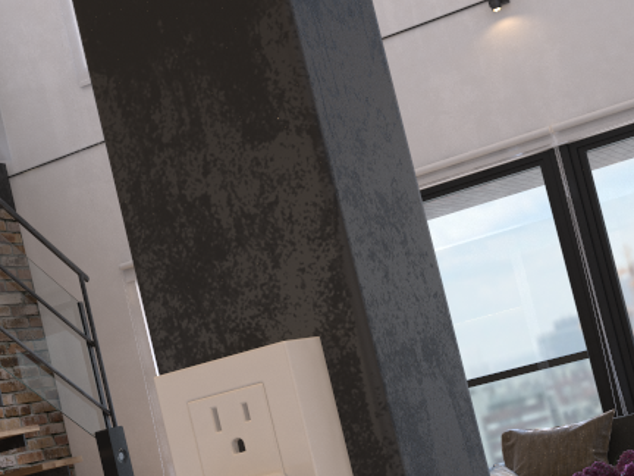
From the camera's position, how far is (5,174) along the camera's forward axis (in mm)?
7981

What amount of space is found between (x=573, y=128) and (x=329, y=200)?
20.0 feet

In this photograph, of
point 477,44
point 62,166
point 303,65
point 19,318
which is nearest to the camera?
point 303,65

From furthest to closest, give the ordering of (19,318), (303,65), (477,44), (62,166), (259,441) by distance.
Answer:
(62,166) > (477,44) > (19,318) > (303,65) > (259,441)

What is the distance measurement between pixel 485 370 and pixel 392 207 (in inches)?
246

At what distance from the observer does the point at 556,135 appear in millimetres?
6495

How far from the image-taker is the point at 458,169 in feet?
22.0

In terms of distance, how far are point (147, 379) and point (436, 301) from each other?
7.07 meters

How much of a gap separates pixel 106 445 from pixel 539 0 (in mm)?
3071

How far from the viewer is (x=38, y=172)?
7908 millimetres

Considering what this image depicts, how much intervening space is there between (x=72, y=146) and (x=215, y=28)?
7.40 meters

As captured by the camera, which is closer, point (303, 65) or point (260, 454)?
point (260, 454)

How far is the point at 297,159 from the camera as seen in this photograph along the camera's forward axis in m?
0.53

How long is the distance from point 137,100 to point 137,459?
719 cm

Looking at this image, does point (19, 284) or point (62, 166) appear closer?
point (19, 284)

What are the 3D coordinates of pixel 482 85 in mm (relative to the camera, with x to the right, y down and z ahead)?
(848, -777, 6687)

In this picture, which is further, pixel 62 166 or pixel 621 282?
pixel 62 166

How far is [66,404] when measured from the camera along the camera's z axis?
6.29 m

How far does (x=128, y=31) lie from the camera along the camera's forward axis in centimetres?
57

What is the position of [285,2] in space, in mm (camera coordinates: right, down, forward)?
(-12, -95, 534)

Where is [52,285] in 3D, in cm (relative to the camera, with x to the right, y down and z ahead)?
(-129, 24, 647)

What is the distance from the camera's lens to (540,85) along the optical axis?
21.5 feet

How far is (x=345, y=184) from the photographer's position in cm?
53
